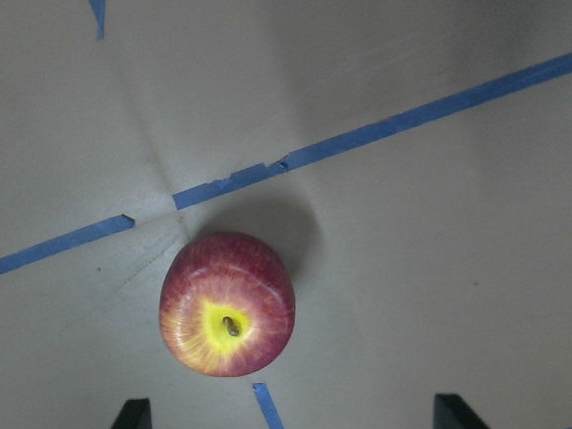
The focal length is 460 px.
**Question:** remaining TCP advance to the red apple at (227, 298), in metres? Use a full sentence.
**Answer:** The remaining forward travel before the fingers are even with the red apple at (227, 298) is 0.073 m.

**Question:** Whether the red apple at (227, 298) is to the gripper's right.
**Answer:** No.

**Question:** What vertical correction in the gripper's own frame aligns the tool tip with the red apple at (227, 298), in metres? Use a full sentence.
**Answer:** The up/down offset of the red apple at (227, 298) from the tool axis, in the gripper's own frame, is 0.020 m up.

